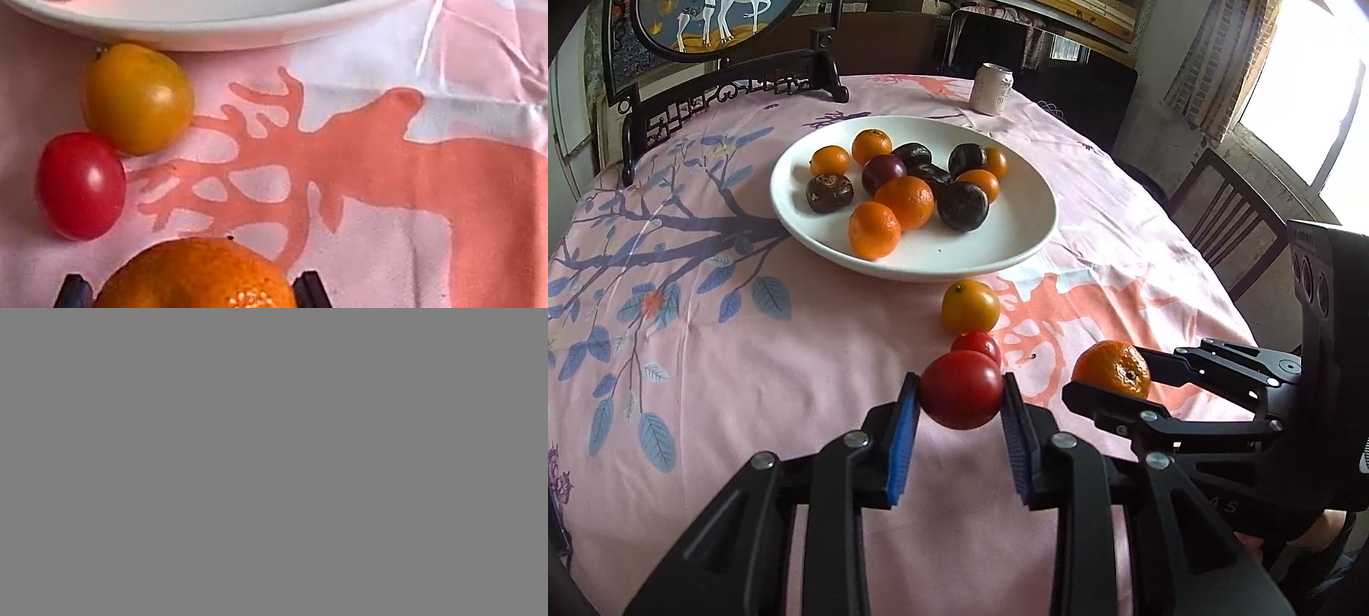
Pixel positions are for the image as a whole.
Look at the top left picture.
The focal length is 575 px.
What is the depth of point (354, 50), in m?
0.204
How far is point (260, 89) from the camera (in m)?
0.202
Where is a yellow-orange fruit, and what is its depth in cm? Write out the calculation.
Pixel: (138, 99)
Edges: (93, 62), (181, 135)
Span in pixels = √((181 − 93)² + (135 − 62)²) = 114 px
Physical span ≈ 3.6 cm
Depth = focal length × physical span / span in pixels = 575 × 3.6 / 114 = 18.2 cm
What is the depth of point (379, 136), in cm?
18.2
